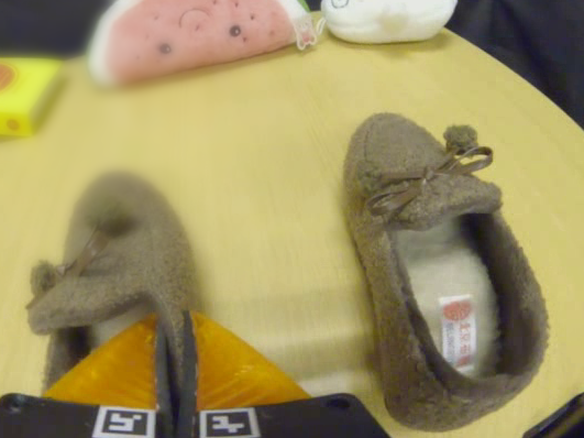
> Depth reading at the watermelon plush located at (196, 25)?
35.9cm.
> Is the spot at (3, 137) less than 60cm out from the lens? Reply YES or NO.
YES.
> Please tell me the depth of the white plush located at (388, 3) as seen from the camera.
37.5cm.
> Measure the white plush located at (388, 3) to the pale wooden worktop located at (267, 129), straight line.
27.5cm.
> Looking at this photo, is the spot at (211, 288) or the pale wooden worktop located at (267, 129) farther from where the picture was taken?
The pale wooden worktop located at (267, 129).
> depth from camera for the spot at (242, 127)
33.6cm.
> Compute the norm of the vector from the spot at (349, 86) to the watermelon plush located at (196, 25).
20.6cm.
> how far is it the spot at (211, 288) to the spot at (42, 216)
17.3cm.
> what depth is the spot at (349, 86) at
38.6cm.
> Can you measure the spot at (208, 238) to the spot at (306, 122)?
17.3cm.
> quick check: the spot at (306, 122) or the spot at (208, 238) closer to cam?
The spot at (208, 238).
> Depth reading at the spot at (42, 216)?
24.9cm.
